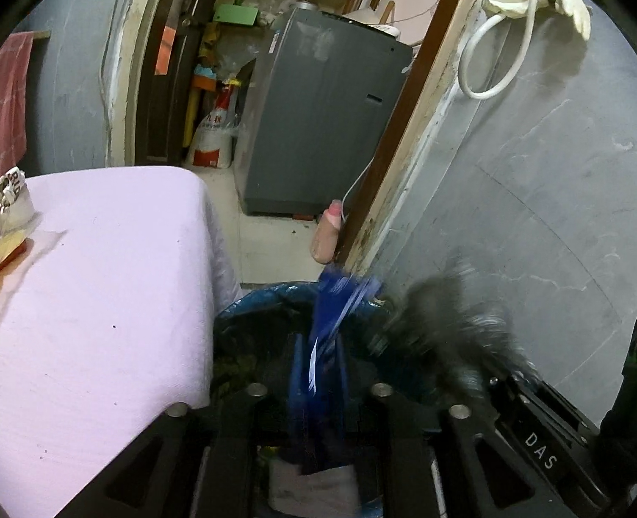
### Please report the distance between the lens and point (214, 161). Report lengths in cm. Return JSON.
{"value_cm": 127.9}

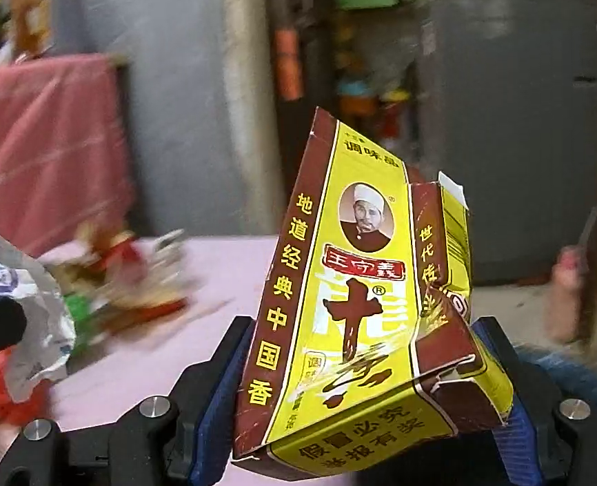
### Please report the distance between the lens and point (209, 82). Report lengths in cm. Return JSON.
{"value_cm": 69.4}

